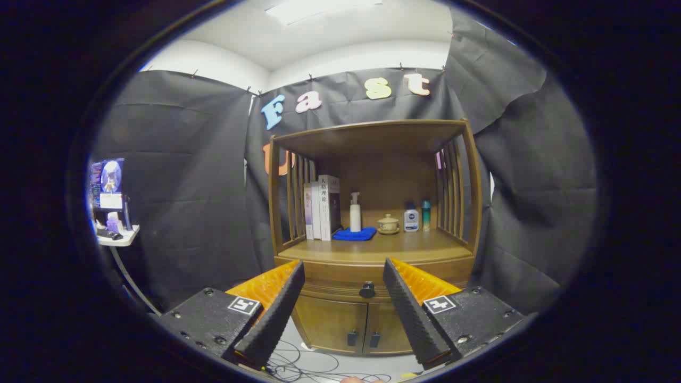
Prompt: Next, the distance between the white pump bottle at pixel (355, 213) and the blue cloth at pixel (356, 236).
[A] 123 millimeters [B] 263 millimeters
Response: [A] 123 millimeters

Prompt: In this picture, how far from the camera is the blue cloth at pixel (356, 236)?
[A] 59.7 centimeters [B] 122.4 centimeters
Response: [A] 59.7 centimeters

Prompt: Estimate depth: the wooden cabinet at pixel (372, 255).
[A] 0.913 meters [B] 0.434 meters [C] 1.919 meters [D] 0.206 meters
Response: [B] 0.434 meters

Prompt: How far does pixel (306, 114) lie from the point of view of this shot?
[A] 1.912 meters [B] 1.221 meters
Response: [B] 1.221 meters

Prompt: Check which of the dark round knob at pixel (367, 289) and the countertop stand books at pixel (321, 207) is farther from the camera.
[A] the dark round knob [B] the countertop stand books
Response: [B] the countertop stand books

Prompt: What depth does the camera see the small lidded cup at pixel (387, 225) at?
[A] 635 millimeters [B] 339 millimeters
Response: [A] 635 millimeters

